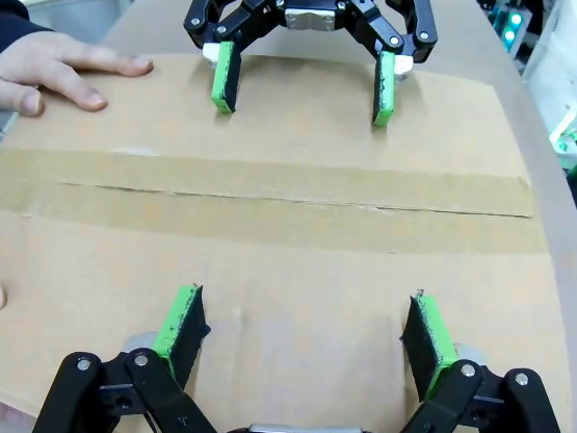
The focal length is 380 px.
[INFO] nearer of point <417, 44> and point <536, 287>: point <536, 287>
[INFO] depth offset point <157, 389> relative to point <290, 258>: -0.084m
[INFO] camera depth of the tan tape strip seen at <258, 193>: 0.188m
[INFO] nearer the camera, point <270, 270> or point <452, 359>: point <452, 359>
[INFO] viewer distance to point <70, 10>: 1.078m
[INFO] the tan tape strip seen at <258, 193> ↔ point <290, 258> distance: 0.039m
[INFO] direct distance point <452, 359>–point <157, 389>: 0.081m
